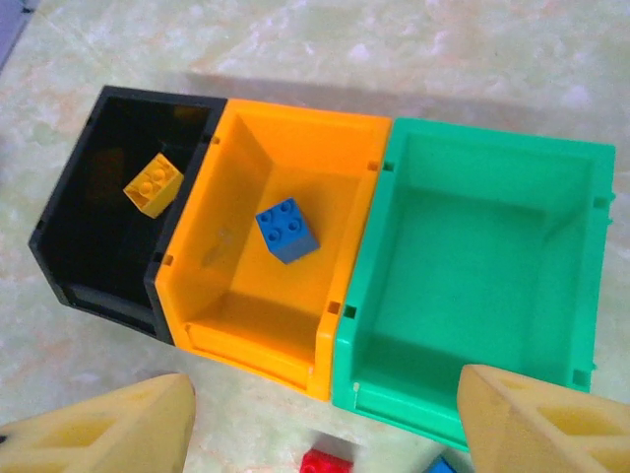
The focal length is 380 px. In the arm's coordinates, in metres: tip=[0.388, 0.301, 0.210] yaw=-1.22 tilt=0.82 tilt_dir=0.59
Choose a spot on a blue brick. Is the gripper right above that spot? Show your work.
Blue brick: at (286, 231)
Going straight down, the gripper lands at: (388, 380)
Gap right in the picture ≈ -0.063 m
Gap up in the picture ≈ 0.103 m
Picture right, in the arm's axes = (cos(yaw), sin(yaw)) = (cos(-1.22), sin(-1.22)) = (0.344, -0.939)
Picture up, in the arm's axes = (-sin(yaw), cos(yaw)) = (0.939, 0.344)
Move = gap right × picture right + gap up × picture up = -0.063 × (0.344, -0.939) + 0.103 × (0.939, 0.344) = (0.075, 0.095) m
New position = tip + move = (0.388, 0.301) + (0.075, 0.095) = (0.463, 0.396) m
Length of the move = √(0.075² + 0.095²) = 0.121 m
Lined up (within 0.02 m)? 0.121 ≥ 0.02, so no
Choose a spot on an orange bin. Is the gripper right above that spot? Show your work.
Orange bin: at (212, 286)
Going straight down, the gripper lands at: (388, 380)
Gap right in the picture ≈ -0.126 m
Gap up in the picture ≈ 0.069 m
Picture right, in the arm's axes = (cos(yaw), sin(yaw)) = (cos(-1.22), sin(-1.22)) = (0.344, -0.939)
Picture up, in the arm's axes = (-sin(yaw), cos(yaw)) = (0.939, 0.344)
Move = gap right × picture right + gap up × picture up = -0.126 × (0.344, -0.939) + 0.069 × (0.939, 0.344) = (0.021, 0.142) m
New position = tip + move = (0.388, 0.301) + (0.021, 0.142) = (0.409, 0.443) m
Length of the move = √(0.021² + 0.142²) = 0.144 m
Lined up (within 0.02 m)? 0.144 ≥ 0.02, so no
